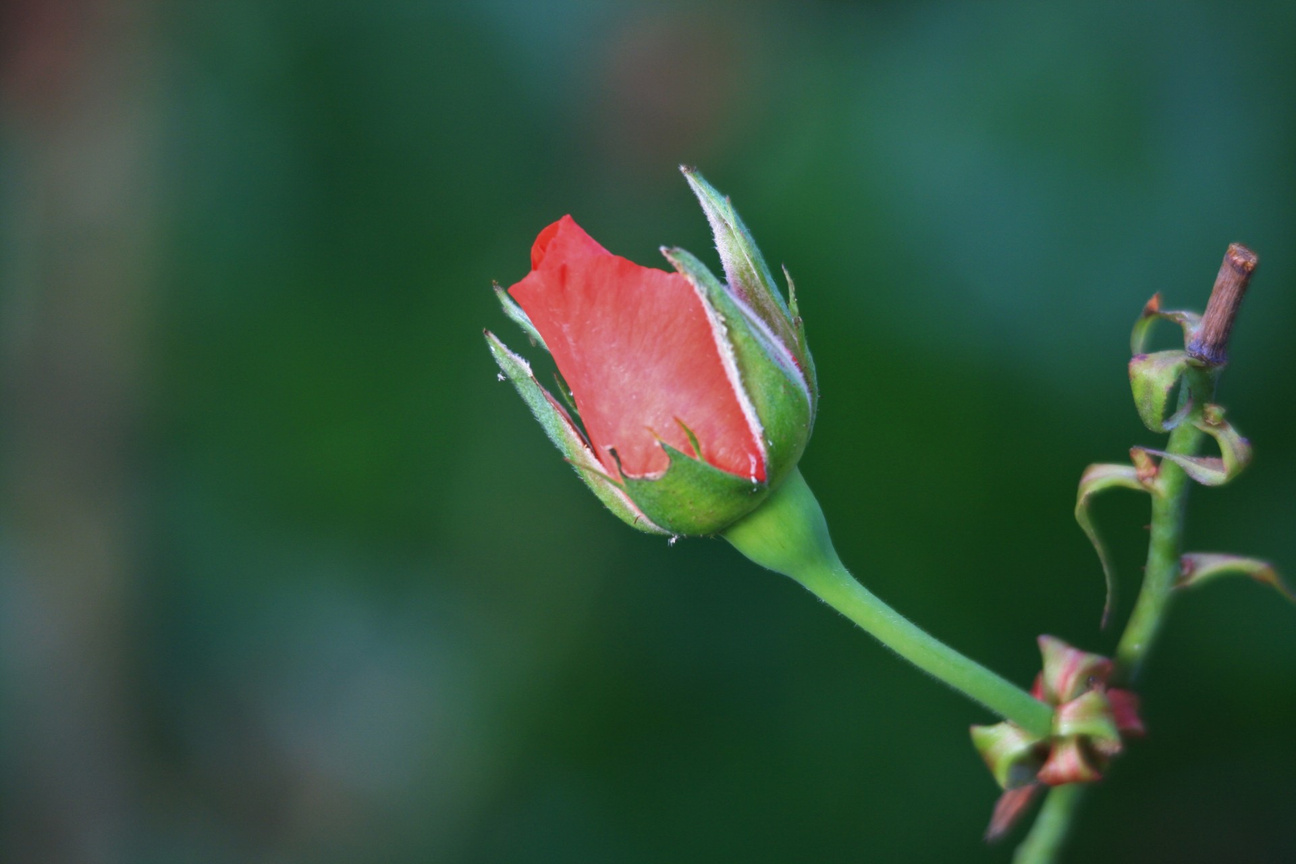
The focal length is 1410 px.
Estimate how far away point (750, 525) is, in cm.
14.5
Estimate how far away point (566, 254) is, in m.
0.131
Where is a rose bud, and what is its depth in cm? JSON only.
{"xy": [667, 373], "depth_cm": 13.5}
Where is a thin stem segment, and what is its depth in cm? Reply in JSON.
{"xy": [831, 580], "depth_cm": 14.7}
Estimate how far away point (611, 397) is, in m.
0.136
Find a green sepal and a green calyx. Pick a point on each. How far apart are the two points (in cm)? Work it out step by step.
Green sepal: at (757, 368), depth ≈ 13.5 cm
Green calyx: at (752, 377), depth ≈ 13.5 cm
Gap across the image ≈ 0.1 cm
Depth gap = 13.5 - 13.5 = 0.0 cm
Distance = √(gap across the image² + depth gap²) = √(0.1² + 0.0²) = 0.1 cm
